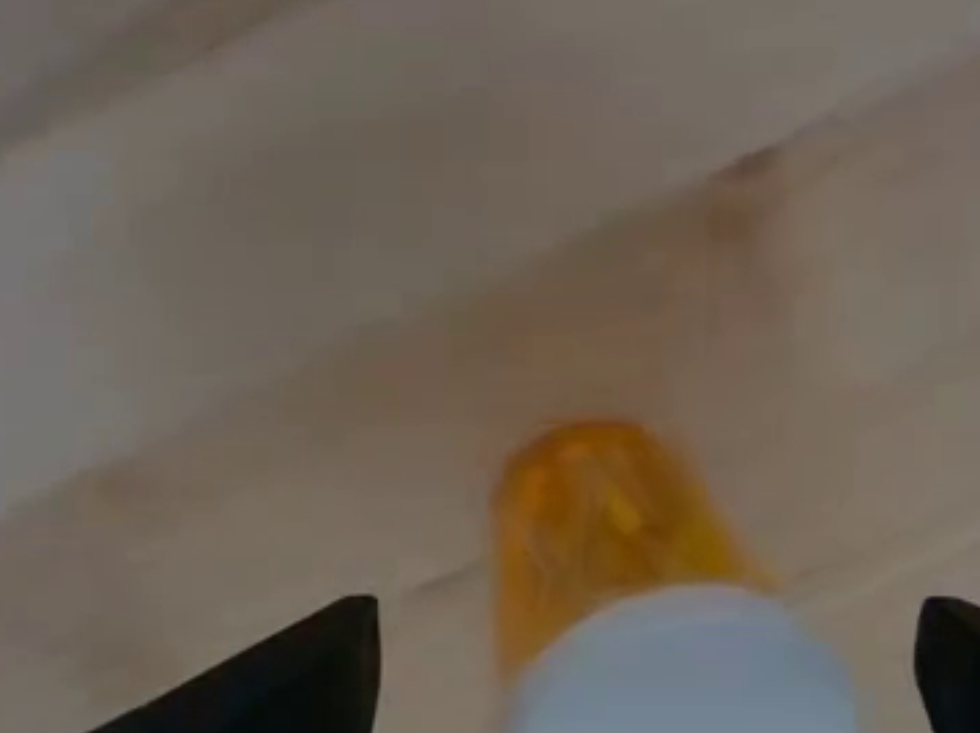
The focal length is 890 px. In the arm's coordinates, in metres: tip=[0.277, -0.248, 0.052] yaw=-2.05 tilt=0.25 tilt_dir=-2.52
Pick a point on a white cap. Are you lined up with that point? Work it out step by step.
White cap: pixel (644, 668)
Spot straight below the gripper: (663, 641)
Offset right in the picture ~ -0.005 m
Offset up in the picture ~ 0.001 m
Picture right, in the arm's axes = (cos(yaw), sin(yaw)) = (cos(-2.05), sin(-2.05)) = (-0.461, -0.887)
Picture up, in the arm's axes = (-sin(yaw), cos(yaw)) = (0.887, -0.461)
Move = offset right * picture right + offset up * picture up = -0.005 * (-0.461, -0.887) + 0.001 * (0.887, -0.461) = (0.003, 0.004) m
Goal = tip + move = (0.277, -0.248) + (0.003, 0.004) = (0.280, -0.244) m
Distance to move = sqrt(0.003**2 + 0.004**2) = 0.005 m
Lined up (within 0.02 m)? 0.005 < 0.02, so yes
